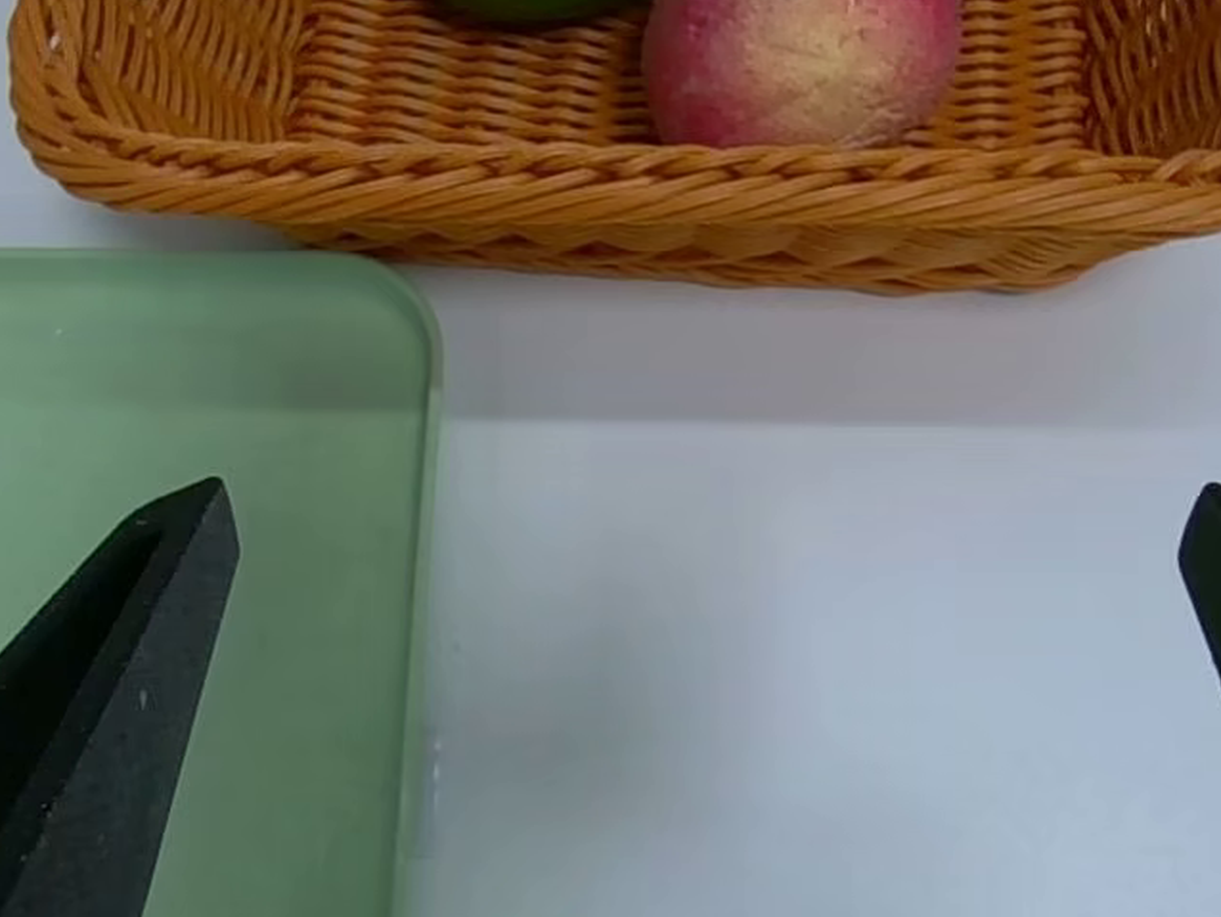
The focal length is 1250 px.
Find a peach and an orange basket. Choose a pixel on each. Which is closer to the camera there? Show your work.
Peach: pixel (804, 23), depth ~ 28.2 cm
Orange basket: pixel (251, 81), depth ~ 34.6 cm
Compare the depths: 28.2 < 34.6
Closer: peach
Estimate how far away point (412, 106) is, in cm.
35.6
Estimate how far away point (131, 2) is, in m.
0.299
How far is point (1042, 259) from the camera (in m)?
0.307
